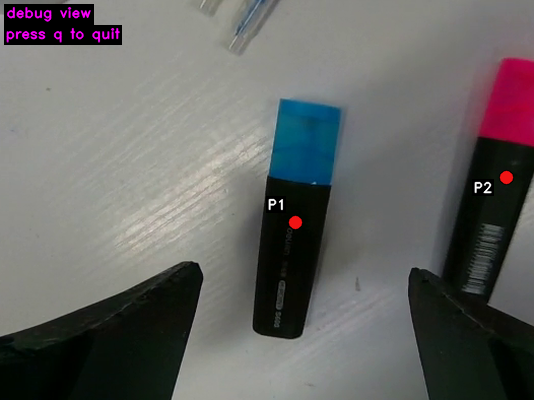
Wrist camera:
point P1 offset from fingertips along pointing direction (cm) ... 2.8
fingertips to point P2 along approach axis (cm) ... 4.1
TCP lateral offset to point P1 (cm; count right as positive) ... -0.3
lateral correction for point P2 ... right
